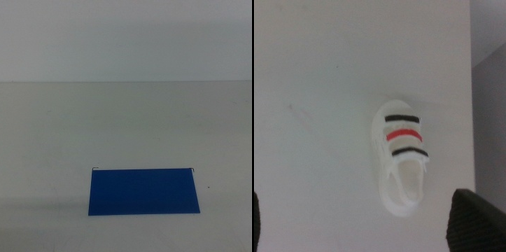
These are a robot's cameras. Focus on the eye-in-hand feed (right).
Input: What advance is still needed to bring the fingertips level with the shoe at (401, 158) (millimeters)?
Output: 233mm
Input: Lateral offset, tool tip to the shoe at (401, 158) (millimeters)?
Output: Right: 65mm
